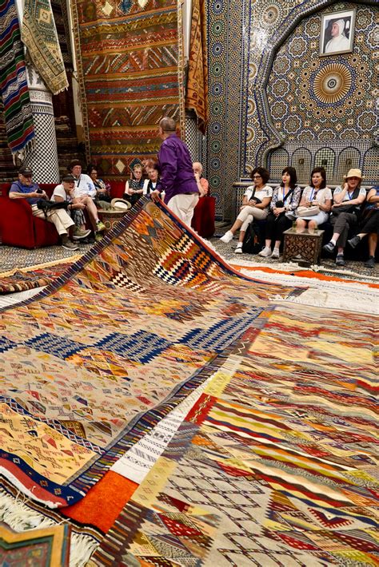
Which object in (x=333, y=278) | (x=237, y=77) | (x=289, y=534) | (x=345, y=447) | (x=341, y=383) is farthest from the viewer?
(x=237, y=77)

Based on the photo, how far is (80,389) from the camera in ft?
4.46

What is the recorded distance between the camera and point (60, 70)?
597cm

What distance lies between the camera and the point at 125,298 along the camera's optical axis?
2.31 metres

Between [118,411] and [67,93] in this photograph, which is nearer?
[118,411]

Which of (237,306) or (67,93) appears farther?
(67,93)

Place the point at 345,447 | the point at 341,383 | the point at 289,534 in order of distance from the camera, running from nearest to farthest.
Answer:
the point at 289,534, the point at 345,447, the point at 341,383

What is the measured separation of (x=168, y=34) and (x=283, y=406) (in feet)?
21.5

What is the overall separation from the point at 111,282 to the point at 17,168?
4.93 m

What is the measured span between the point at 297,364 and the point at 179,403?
1.71 ft

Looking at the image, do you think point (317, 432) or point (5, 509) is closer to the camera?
point (5, 509)

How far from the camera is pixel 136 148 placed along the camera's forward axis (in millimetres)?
7078

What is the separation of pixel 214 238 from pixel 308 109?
8.02 feet

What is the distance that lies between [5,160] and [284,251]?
4.48 meters

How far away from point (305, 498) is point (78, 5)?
815cm

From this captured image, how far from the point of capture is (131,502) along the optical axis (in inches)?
36.6

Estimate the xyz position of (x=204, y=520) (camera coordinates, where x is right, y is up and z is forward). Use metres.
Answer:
(0.03, -0.50, 0.89)

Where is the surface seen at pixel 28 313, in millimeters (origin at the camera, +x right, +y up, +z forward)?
(-755, -141, 1961)

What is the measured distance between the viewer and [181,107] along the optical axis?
21.3 ft

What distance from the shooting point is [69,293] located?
7.41 ft

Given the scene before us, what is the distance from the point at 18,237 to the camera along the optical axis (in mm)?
5418

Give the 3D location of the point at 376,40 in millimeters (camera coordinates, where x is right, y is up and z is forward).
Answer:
(2574, 3357, 5770)

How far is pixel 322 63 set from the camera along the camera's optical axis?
20.3 feet
